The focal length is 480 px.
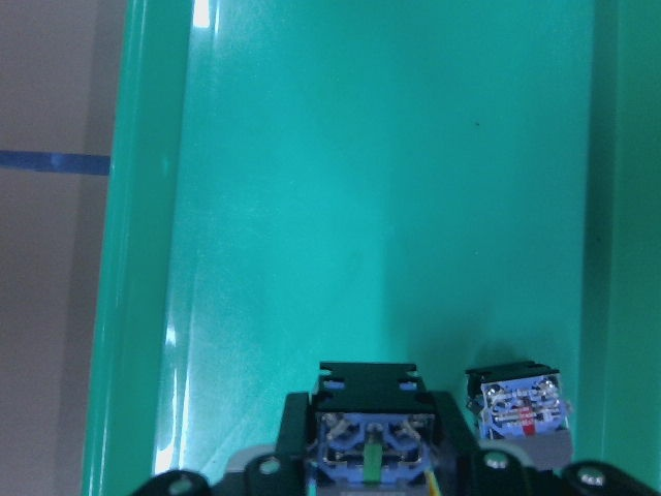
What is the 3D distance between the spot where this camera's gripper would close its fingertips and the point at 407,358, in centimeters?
7.0

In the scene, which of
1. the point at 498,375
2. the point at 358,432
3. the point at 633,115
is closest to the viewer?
the point at 358,432

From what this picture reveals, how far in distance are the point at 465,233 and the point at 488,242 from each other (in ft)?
0.038

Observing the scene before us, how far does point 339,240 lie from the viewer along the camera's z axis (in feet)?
0.753

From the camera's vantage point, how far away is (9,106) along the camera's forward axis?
0.239m

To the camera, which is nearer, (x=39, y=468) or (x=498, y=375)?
(x=498, y=375)

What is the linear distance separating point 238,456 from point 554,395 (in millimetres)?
141

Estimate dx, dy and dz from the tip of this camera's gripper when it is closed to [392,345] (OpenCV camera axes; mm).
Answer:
(17, -12, 66)

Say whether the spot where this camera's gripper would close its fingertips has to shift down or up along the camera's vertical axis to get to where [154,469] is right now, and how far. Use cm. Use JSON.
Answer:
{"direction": "down", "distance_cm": 4.7}

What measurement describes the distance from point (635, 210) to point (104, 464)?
260mm

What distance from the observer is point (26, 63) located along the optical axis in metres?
0.240

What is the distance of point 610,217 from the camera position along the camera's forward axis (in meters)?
0.225

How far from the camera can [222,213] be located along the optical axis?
232 mm

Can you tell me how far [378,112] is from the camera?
0.232m

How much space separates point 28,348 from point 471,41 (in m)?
0.262

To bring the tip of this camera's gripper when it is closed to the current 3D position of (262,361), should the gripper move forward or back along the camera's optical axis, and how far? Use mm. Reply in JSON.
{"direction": "forward", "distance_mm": 68}

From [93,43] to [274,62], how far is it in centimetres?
9.2

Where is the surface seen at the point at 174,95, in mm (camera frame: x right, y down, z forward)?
(-76, -73, 230)

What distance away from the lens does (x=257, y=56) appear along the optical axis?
235 millimetres

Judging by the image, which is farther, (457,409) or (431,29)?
(431,29)

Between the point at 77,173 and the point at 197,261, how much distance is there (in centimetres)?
7.5

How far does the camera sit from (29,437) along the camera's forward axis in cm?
23.2

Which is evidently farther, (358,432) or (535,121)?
(535,121)

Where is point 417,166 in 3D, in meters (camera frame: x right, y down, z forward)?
(0.041, -0.039, 0.230)

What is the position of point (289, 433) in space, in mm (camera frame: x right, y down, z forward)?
(-11, 47, 122)

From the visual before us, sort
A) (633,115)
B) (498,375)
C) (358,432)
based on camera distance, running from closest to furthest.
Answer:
(358,432), (498,375), (633,115)

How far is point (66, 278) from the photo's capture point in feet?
0.770
